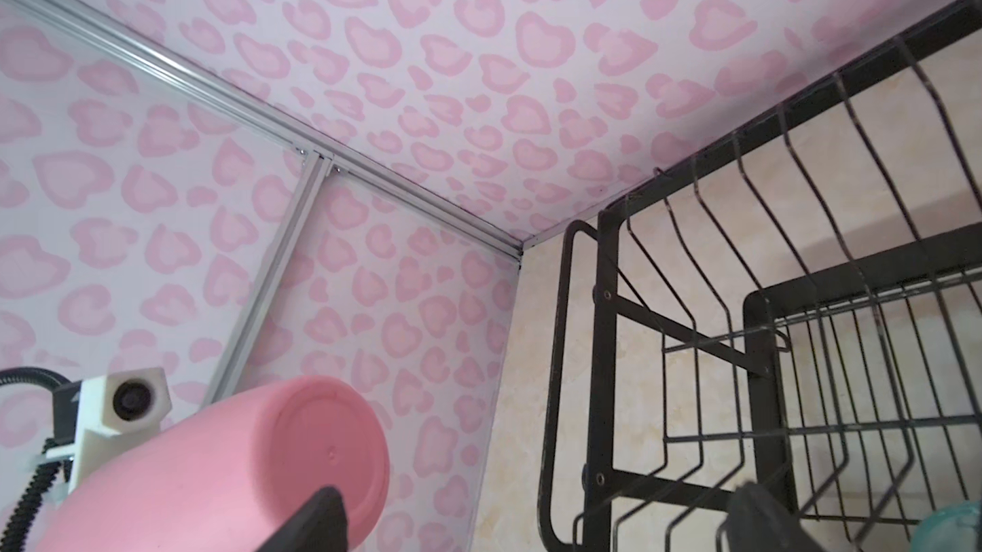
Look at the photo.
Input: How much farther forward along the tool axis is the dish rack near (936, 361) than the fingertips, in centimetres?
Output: 19.5 cm
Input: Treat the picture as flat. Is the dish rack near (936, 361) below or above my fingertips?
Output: above
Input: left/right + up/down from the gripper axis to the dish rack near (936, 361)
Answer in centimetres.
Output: right by 29.5 cm, down by 12.5 cm
